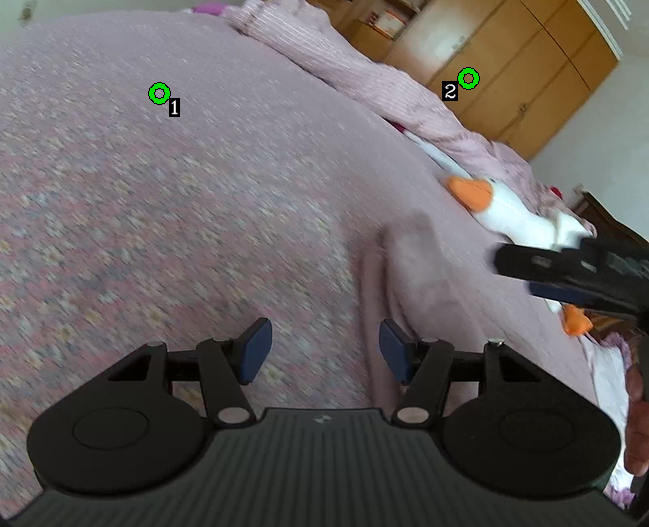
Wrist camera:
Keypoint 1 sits 25.1 cm from the camera.
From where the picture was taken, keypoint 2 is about 205.7 cm away.
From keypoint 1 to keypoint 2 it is 265.3 cm.
